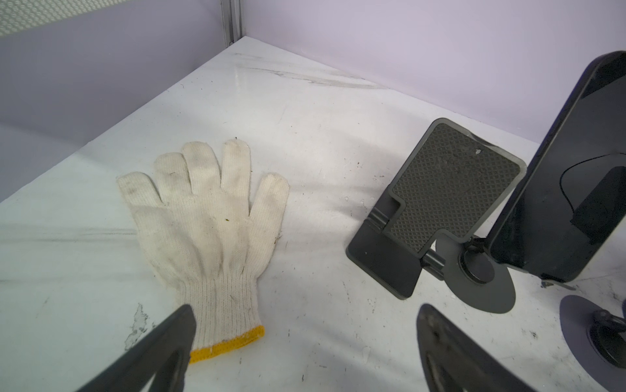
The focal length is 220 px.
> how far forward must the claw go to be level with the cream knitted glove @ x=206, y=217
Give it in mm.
117 millimetres.
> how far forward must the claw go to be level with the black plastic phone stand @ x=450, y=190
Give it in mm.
86 millimetres.
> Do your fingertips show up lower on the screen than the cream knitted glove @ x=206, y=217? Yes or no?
Yes.
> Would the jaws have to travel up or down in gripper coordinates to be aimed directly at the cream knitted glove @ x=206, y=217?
Down.
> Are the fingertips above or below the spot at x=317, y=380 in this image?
Above.
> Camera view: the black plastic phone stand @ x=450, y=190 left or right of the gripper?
Right.
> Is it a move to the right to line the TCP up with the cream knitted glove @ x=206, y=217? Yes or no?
No.
